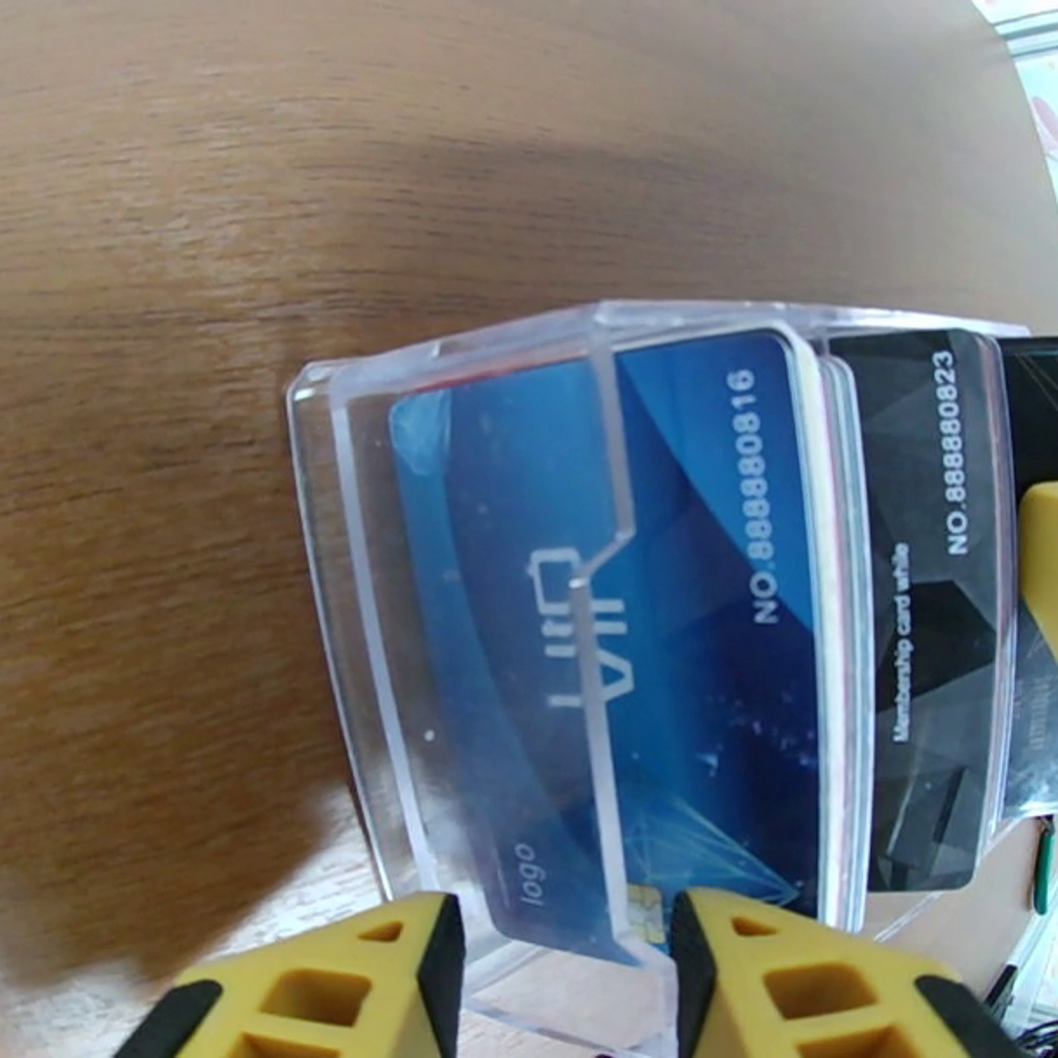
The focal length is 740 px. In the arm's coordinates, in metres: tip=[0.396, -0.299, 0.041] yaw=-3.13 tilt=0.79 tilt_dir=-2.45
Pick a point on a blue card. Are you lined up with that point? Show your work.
Blue card: at (703, 604)
Where the gripper would land if lowered vertically: (596, 908)
Error right in the image ≈ -0.001 m
Error up in the image ≈ 0.043 m
Image right, in the arm's axes = (cos(yaw), sin(yaw)) = (cos(-3.13), sin(-3.13)) = (-1.000, -0.012)
Image up, in the arm's axes = (-sin(yaw), cos(yaw)) = (0.012, -1.000)
Move = error right × image right + error up × image up = -0.001 × (-1.000, -0.012) + 0.043 × (0.012, -1.000) = (0.002, -0.043) m
New position = tip + move = (0.396, -0.299) + (0.002, -0.043) = (0.398, -0.342) m
Length of the move = √(0.002² + (-0.043)²) = 0.043 m
Lined up (within 0.02 m)? 0.043 ≥ 0.02, so no
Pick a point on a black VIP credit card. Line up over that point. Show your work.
Black VIP credit card: at (930, 390)
Where the gripper would land if lowered vertically: (596, 908)
Error right in the image ≈ 0.029 m
Error up in the image ≈ 0.069 m
Image right, in the arm's axes = (cos(yaw), sin(yaw)) = (cos(-3.13), sin(-3.13)) = (-1.000, -0.012)
Image up, in the arm's axes = (-sin(yaw), cos(yaw)) = (0.012, -1.000)
Move = error right × image right + error up × image up = 0.029 × (-1.000, -0.012) + 0.069 × (0.012, -1.000) = (-0.028, -0.069) m
New position = tip + move = (0.396, -0.299) + (-0.028, -0.069) = (0.368, -0.368) m
Length of the move = √((-0.028)² + (-0.069)²) = 0.074 m
Lined up before moving (within 0.02 m)? 0.074 ≥ 0.02, so no
